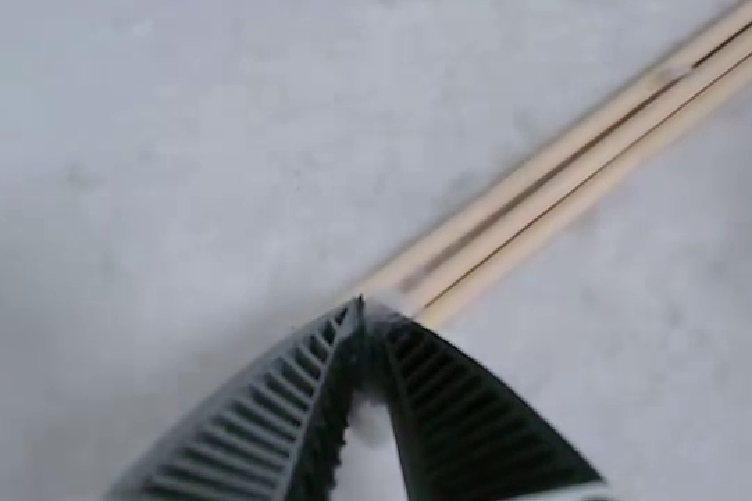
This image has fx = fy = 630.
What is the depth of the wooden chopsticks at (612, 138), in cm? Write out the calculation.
Physical size ≈ 1.7 cm
Opposite edges: (592, 111), (633, 167)
Size in pixels = √((633 − 592)² + (167 − 111)²) = 69 px
Distance from the camera = focal length × physical size ÷ size in pixels = 630 × 1.7 ÷ 69 = 15.5 cm
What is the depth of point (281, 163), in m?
0.161
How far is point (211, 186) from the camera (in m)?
0.161
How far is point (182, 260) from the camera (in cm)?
15.5
